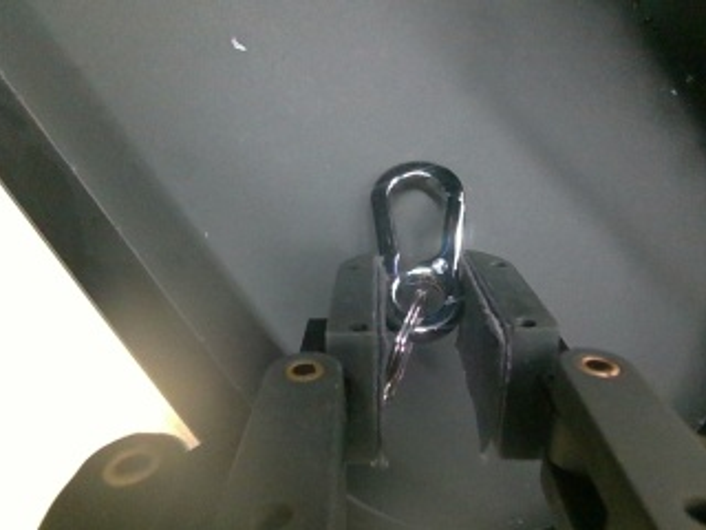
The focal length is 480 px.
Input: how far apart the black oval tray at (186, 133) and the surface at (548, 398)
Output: 4.3 inches
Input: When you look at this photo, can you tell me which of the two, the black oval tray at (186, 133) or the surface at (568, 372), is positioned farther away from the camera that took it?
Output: the black oval tray at (186, 133)
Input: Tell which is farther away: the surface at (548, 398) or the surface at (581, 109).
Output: the surface at (581, 109)
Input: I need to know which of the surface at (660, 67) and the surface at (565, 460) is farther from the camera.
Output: the surface at (660, 67)
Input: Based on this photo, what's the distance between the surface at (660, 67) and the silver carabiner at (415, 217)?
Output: 3.2 inches
